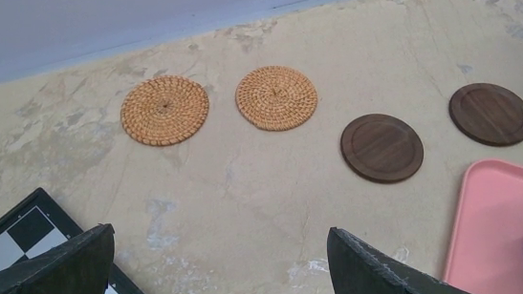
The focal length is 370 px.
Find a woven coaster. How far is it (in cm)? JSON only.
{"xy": [275, 95], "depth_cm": 45.4}
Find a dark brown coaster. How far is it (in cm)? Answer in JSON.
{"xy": [381, 148], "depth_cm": 41.1}
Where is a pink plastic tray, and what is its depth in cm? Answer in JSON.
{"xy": [498, 208], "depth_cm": 37.5}
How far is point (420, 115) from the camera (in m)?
0.438
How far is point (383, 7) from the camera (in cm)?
53.7
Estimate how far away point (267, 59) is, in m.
0.493
